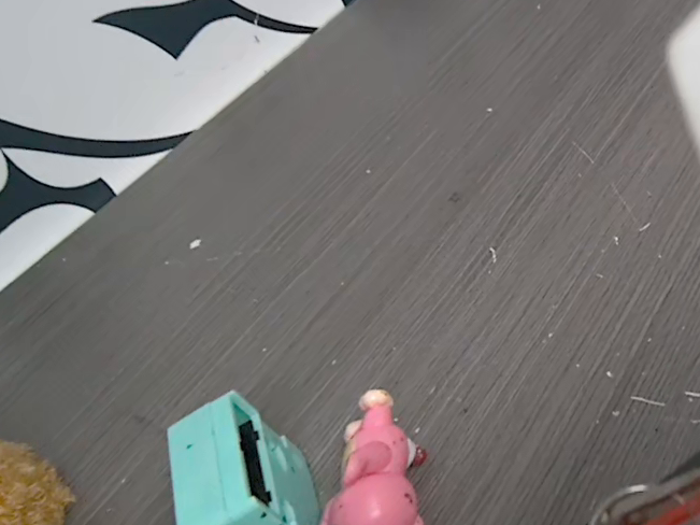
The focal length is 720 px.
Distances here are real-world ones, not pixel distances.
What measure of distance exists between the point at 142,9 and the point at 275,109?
11.5 cm

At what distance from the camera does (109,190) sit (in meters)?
0.667

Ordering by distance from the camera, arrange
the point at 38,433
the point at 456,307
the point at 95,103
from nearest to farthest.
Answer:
the point at 456,307
the point at 38,433
the point at 95,103

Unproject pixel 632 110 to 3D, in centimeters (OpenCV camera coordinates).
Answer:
(18.3, -9.7, 45.3)

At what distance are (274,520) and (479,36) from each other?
1.359 feet

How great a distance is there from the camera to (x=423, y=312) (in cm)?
41.4

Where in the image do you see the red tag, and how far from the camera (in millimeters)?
(683, 518), 109 millimeters

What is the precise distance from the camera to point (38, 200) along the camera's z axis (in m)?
0.640

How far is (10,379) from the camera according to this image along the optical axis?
0.525 m

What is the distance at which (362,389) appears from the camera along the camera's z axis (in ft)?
1.294

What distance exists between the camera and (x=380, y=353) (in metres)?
0.406

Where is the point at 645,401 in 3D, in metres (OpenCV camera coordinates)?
(0.133, 0.060, 0.309)

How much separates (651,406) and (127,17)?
50.2 centimetres

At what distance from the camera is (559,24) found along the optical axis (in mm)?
559

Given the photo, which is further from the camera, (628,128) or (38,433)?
(38,433)

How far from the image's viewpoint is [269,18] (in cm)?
71.8

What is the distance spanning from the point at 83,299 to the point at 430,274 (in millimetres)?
237
